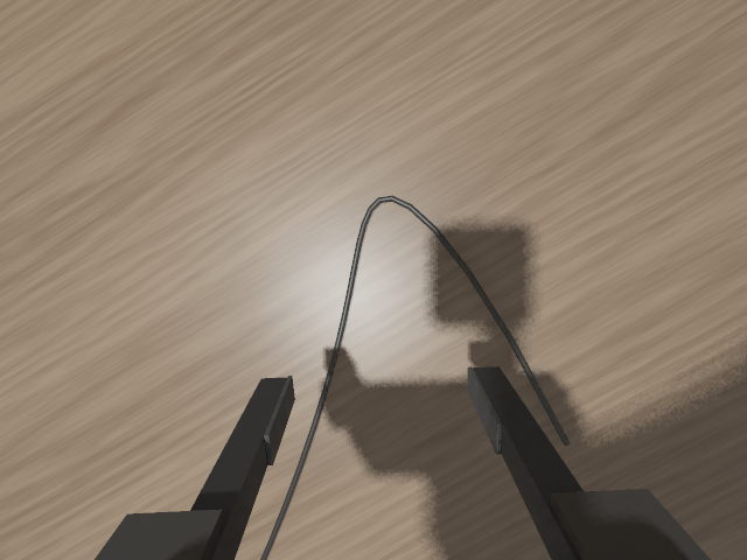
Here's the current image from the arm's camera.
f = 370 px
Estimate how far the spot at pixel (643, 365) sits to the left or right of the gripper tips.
13.1 cm to the right
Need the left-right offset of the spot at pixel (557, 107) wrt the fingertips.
9.1 cm to the right
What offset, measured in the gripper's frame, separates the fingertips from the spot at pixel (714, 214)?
16.5 cm to the right / 5.1 cm up / 6.8 cm forward
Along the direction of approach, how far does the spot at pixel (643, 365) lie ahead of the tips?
5.0 cm
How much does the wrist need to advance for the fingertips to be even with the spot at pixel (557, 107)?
8.9 cm
